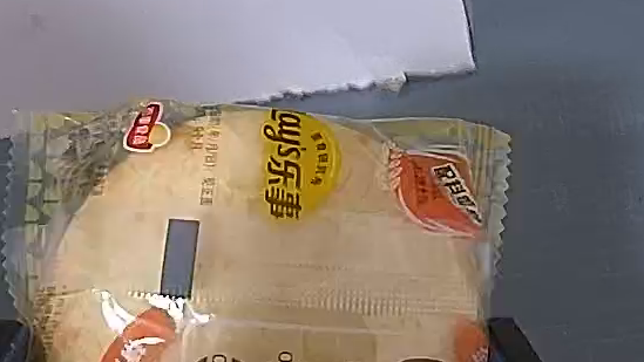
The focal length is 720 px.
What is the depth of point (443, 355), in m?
0.11
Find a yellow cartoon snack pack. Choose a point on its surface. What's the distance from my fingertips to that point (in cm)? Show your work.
Where the fingertips would meet: pixel (251, 340), depth ≈ 12.9 cm
Yellow cartoon snack pack: pixel (249, 293), depth ≈ 10.9 cm
Forward = object depth − fingertip depth = 10.9 − 12.9 = -2.0 cm
Right of the fingertips ≈ -0.1 cm
Down from the fingertips ≈ -1.3 cm
Total distance = √(forward² + right² + down²) = √((-2.0)² + (-0.1)² + (-1.3)²) = 2.4 cm
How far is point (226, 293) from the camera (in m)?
0.11
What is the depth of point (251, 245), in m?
0.11
